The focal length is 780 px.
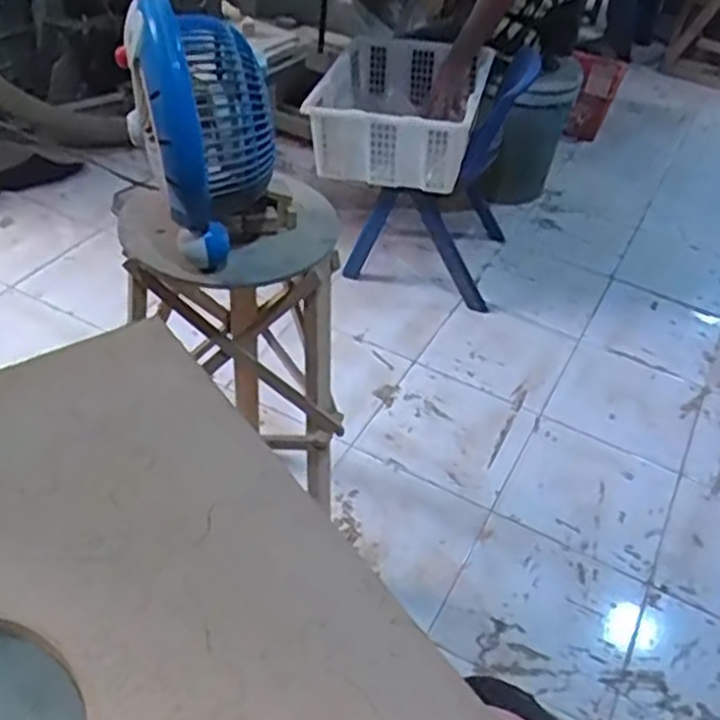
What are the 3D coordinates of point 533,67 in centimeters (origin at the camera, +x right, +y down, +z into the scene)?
(43.2, -72.8, 194.6)

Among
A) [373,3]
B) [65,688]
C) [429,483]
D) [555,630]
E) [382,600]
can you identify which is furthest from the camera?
[373,3]

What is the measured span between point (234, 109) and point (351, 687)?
0.599 metres

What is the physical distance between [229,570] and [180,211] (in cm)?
44.2

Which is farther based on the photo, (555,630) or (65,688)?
(555,630)

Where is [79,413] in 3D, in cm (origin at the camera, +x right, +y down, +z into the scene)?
(-21.6, 4.1, 60.2)

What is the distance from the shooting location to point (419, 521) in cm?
139.2

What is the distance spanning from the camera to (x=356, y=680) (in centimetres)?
46.0

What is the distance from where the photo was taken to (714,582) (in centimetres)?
137.2

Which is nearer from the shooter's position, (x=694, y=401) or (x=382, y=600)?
(x=382, y=600)

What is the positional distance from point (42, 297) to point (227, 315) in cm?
80.2

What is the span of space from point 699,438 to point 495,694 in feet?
3.844

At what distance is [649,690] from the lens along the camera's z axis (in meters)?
1.209

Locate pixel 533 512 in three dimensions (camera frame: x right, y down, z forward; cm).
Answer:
(32.2, 28.3, 144.9)

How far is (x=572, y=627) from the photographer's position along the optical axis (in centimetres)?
127.3

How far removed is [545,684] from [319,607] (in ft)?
2.761

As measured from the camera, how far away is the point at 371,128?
165.8cm

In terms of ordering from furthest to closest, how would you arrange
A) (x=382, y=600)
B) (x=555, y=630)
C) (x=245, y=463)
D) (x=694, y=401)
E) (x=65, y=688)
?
(x=694, y=401) → (x=555, y=630) → (x=245, y=463) → (x=382, y=600) → (x=65, y=688)

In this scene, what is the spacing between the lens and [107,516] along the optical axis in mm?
539

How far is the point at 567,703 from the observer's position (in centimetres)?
117.9

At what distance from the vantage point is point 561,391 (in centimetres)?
173.0

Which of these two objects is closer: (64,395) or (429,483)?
(64,395)

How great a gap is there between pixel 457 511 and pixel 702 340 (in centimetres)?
85.3
